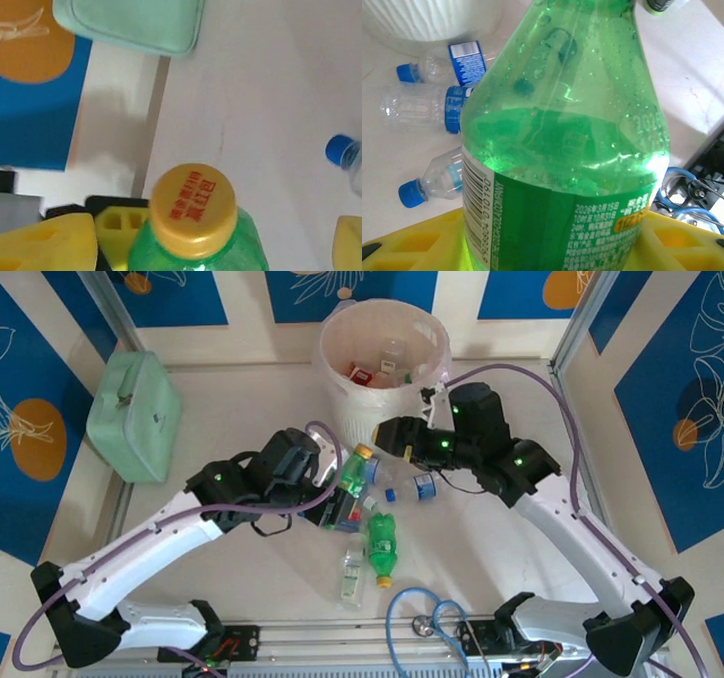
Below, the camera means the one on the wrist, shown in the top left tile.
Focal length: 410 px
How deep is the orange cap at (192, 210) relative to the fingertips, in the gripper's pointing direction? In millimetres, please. In the gripper's forward direction, the gap from the tips to the orange cap at (192, 210) measures 40 mm.
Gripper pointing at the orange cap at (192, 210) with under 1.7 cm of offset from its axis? No
